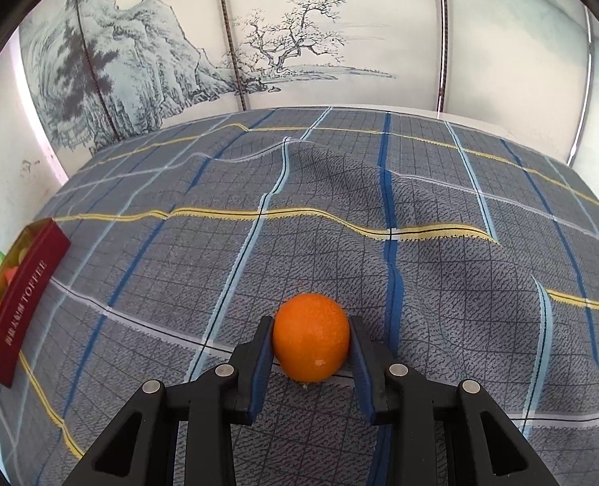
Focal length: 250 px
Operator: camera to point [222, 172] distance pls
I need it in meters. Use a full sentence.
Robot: The camera is separated from point [222, 172] by 0.266 meters.
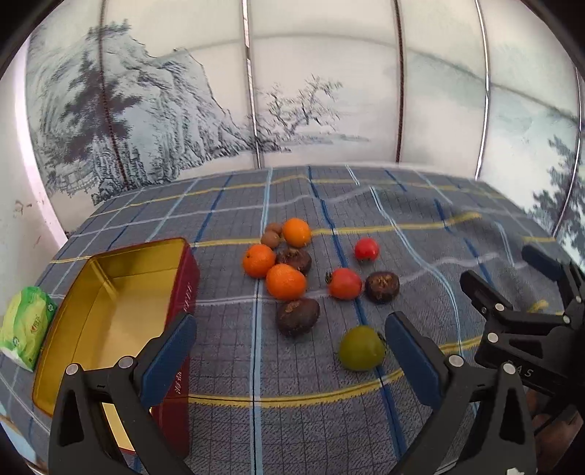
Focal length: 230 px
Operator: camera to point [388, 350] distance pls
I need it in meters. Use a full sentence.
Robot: The camera is separated from point [388, 350] by 0.174 meters.
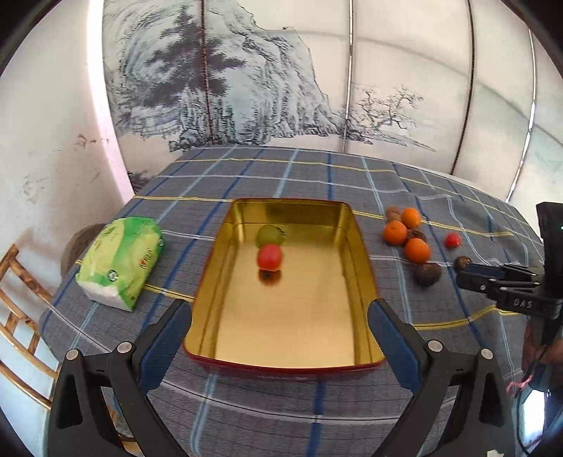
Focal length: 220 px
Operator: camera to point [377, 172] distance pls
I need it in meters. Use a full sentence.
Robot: The camera is separated from point [377, 172] by 0.525 meters.
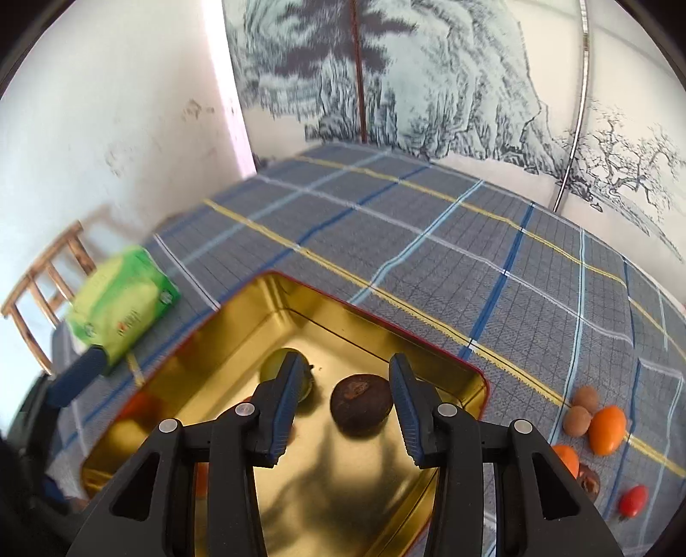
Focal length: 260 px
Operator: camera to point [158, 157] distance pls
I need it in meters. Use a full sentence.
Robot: The camera is separated from point [158, 157] by 0.652 meters.
